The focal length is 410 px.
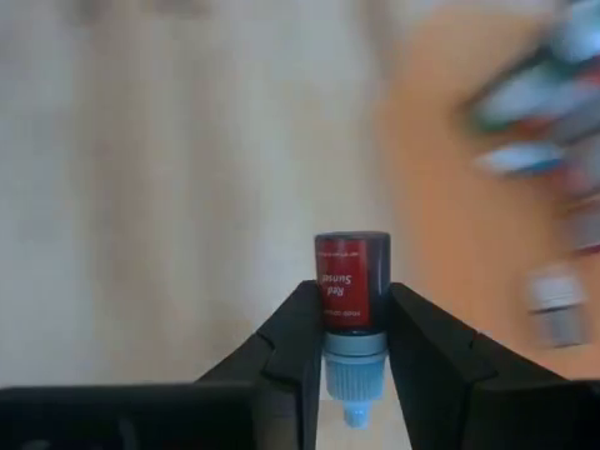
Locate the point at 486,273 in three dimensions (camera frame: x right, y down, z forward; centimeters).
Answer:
(11.5, 3.0, 24.7)

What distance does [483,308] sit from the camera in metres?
0.239

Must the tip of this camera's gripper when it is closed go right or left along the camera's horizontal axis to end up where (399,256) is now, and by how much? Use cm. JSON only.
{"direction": "right", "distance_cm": 4.3}

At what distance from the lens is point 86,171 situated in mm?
201

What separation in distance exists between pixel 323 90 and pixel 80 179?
144 millimetres

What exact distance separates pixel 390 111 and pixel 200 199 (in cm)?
13.4

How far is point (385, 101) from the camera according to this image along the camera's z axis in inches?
10.30

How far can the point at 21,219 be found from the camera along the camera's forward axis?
0.187 metres

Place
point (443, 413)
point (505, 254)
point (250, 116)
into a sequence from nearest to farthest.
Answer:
1. point (443, 413)
2. point (250, 116)
3. point (505, 254)

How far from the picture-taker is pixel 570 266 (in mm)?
266

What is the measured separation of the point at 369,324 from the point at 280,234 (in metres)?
0.128

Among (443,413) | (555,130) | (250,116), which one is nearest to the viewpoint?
(443,413)

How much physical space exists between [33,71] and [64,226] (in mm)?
83

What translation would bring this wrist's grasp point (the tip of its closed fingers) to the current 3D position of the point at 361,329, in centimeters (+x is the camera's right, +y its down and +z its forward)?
(0.0, 0.5, -1.4)

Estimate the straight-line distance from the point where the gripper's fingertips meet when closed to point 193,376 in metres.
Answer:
0.113

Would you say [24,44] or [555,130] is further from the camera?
[555,130]

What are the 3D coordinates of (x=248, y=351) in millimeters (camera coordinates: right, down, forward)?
(-9, 21, 68)

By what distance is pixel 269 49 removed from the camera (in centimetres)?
24.9

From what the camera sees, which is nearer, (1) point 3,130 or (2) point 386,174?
(1) point 3,130

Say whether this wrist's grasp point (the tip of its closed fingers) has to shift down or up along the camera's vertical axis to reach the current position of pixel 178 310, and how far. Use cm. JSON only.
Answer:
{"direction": "down", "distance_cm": 2.1}

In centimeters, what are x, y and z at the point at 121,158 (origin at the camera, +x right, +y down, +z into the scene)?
(-8.9, -3.4, 20.7)

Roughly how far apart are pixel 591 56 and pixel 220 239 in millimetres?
212

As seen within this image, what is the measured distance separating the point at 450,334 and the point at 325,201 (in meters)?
0.162

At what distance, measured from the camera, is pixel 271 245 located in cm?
21.5

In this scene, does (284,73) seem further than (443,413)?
Yes

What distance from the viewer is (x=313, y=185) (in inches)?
9.11

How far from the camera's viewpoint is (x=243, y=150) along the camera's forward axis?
0.226 m
